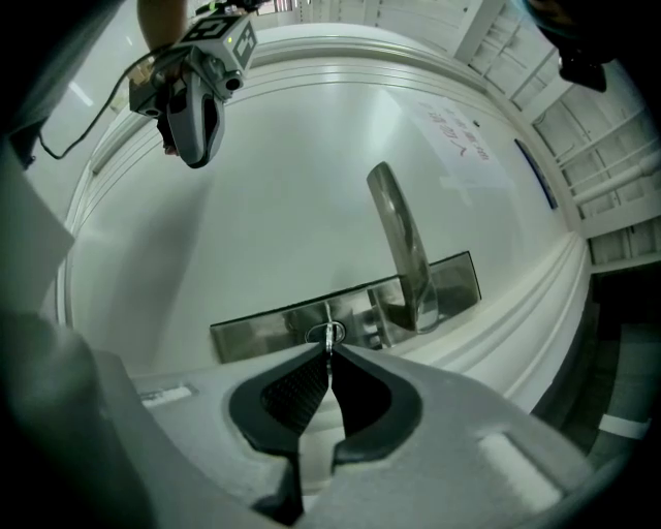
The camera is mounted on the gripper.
Q: Work out whether the handle at pixel column 398, row 232 or the lock plate at pixel column 454, row 284 is the more distant one.
A: The lock plate
Q: How far is the surface at column 289, row 342 from where the picture was taken? In cm, please.
A: 14.1 cm
Q: How far is the surface at column 253, row 138 from me, looking through this camera? In cm, please.
A: 18.7 cm
Q: Which is the more faraway one, the surface at column 348, row 299 or the surface at column 220, row 147?
A: The surface at column 220, row 147
Q: Compute the norm of the vector from the handle at pixel column 398, row 232 to the lock plate at pixel column 454, row 284. In cm, please.
A: 12.4 cm
Q: What is the direct line distance between the surface at column 421, row 321 and the surface at column 297, row 148? In cm, please.
A: 25.0 cm
